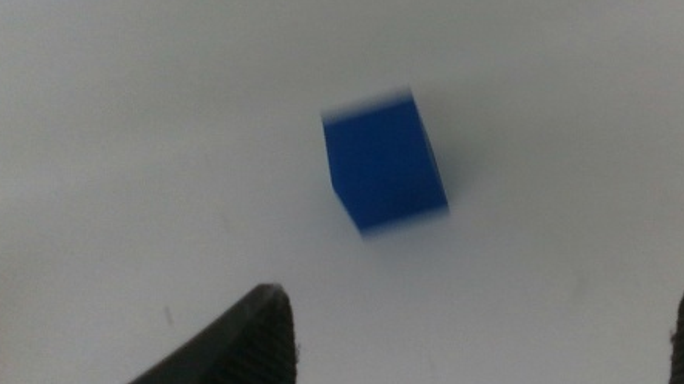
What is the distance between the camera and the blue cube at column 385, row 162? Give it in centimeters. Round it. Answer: Depth: 34 cm.
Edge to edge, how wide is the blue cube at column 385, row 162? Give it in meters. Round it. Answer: Approximately 0.05 m.
